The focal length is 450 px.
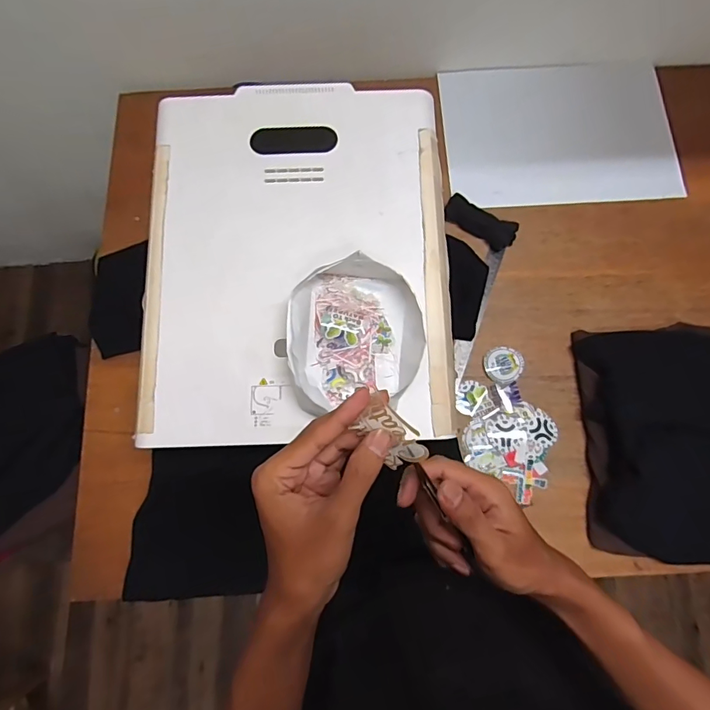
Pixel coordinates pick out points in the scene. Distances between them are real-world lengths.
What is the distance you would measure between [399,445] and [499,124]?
2.811 ft

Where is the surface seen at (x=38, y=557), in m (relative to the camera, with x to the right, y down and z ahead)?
(-0.965, 0.617, 1.374)

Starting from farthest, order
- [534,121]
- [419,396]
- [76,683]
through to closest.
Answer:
[76,683], [534,121], [419,396]

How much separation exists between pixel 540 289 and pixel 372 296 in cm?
35.0

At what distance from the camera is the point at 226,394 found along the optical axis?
56.7 cm

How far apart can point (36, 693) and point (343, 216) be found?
1.639m

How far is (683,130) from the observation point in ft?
2.800

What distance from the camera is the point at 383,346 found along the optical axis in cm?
56.9

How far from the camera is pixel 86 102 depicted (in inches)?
67.08

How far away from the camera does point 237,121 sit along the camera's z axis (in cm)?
64.9

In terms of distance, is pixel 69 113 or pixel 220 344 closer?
pixel 220 344

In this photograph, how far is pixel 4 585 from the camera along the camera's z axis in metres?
1.350

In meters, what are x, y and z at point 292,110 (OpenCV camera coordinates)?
(-0.090, -0.354, 0.652)

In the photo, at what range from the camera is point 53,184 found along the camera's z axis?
1718mm

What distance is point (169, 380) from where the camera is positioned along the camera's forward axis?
57.3cm

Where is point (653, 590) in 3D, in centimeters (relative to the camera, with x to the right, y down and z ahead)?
(96.5, 76.3, 145.7)

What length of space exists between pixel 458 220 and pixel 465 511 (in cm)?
60.1

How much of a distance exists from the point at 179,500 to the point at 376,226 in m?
0.502

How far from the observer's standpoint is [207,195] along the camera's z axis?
2.058 ft

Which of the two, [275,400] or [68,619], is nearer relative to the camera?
[275,400]

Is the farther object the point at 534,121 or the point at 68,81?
the point at 68,81

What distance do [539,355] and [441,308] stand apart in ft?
0.815

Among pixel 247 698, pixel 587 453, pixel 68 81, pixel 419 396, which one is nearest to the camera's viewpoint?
pixel 247 698
